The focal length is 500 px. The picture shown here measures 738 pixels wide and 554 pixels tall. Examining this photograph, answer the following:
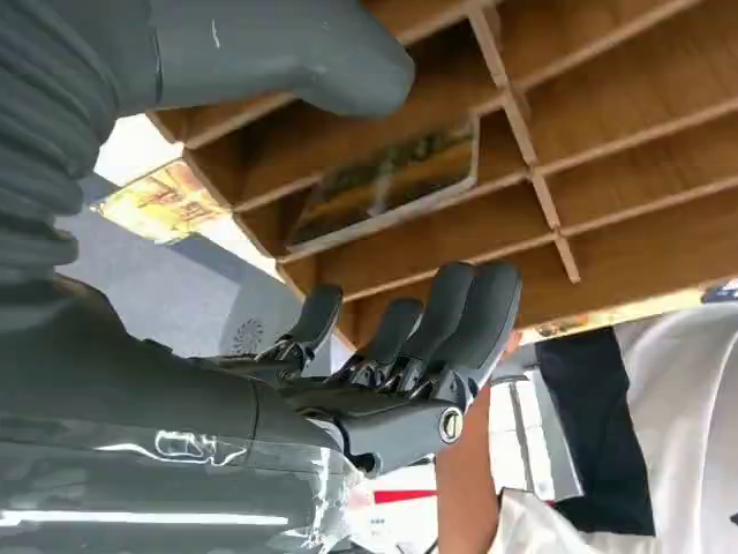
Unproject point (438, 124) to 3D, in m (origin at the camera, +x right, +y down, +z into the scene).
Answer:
(0.022, -0.047, 0.151)

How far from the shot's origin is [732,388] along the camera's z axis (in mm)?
559

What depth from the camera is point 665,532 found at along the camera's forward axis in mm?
499

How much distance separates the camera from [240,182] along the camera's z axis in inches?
7.64

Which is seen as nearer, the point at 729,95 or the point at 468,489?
the point at 729,95

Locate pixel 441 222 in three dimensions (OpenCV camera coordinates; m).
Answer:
(0.030, -0.023, 0.205)

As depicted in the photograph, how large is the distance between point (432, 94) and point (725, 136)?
0.10m

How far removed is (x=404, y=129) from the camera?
159 mm

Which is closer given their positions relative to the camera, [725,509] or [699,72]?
[699,72]

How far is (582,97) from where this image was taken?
0.505 ft

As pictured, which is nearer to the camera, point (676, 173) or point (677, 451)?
point (676, 173)

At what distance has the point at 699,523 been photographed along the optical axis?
1.614ft

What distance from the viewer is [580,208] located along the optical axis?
0.550ft

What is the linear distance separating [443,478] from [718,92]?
486 mm

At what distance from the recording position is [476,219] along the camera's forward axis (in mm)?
195

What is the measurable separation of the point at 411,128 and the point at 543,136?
0.04 meters

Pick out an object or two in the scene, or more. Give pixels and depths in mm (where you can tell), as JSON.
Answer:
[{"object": "picture card", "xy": [391, 185]}, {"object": "box", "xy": [684, 150], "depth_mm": 154}]
